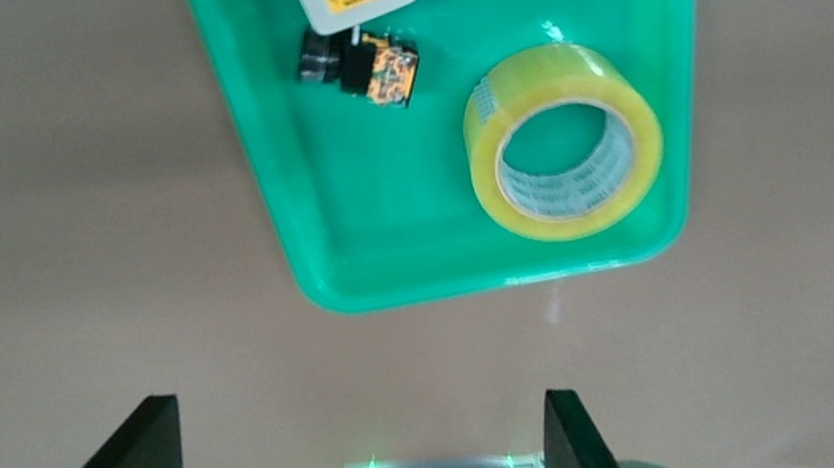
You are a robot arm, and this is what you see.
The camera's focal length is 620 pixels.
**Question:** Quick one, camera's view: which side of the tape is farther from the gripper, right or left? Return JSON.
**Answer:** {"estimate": "right"}

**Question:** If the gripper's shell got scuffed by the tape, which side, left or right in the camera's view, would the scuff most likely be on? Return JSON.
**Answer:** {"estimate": "right"}

